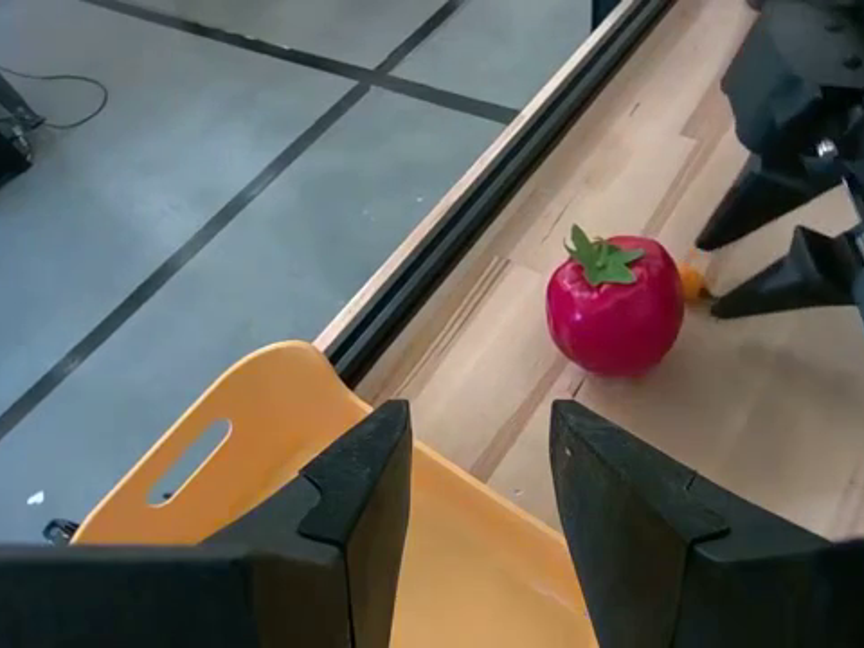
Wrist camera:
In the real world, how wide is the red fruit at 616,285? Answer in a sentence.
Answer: The real width of the red fruit at 616,285 is roughly 6.2 cm.
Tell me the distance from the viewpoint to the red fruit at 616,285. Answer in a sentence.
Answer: In this image, the depth of the red fruit at 616,285 is roughly 26.2 cm.
